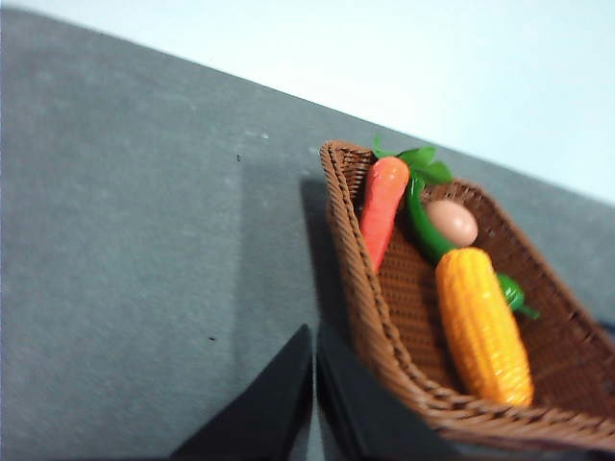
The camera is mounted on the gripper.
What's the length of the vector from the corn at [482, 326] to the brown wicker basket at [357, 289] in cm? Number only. 9.4
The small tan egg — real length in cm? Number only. 5.7
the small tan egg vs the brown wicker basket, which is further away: small tan egg
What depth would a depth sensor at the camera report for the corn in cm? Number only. 28.5
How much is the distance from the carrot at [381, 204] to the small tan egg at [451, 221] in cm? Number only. 8.8
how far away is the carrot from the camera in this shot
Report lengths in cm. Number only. 38.4
